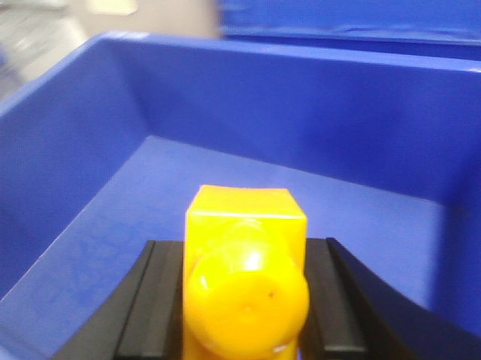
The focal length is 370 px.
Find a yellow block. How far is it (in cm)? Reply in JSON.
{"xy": [246, 292], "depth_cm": 7.9}
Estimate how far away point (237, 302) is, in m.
0.080
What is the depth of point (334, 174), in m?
0.473
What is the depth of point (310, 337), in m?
0.087
